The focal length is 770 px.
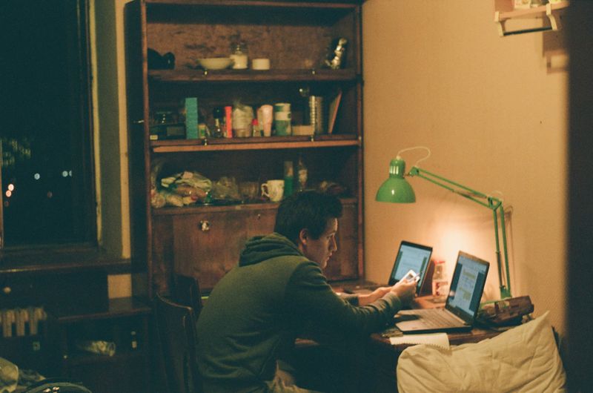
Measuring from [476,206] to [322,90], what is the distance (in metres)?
1.53

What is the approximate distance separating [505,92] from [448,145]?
0.50 metres

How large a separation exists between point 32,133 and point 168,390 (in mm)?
2180

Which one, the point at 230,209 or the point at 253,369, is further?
the point at 230,209

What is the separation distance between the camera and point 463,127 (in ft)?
11.9

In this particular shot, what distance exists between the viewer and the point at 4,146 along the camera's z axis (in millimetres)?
4477

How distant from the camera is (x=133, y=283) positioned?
14.5 ft

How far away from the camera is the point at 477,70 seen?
3.48 m

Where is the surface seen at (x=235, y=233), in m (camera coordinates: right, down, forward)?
(-0.34, 0.21, 4.33)

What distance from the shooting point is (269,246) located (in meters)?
2.69

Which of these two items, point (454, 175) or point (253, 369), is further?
point (454, 175)

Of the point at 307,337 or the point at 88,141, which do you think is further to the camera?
the point at 88,141

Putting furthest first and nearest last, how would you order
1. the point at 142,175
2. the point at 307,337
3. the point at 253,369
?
1. the point at 142,175
2. the point at 307,337
3. the point at 253,369

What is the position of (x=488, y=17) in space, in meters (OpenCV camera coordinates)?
(0.84, -0.79, 3.39)

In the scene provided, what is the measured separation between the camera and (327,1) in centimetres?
447

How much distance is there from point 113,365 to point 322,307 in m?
1.84

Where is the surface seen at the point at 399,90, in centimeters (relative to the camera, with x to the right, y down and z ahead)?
(55, -57, 413)

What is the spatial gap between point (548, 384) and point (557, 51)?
1.26m

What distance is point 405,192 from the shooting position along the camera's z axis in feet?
11.4

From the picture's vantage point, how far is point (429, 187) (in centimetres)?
392

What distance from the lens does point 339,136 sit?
176 inches

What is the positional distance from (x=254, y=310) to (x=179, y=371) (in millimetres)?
383

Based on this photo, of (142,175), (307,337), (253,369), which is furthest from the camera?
(142,175)
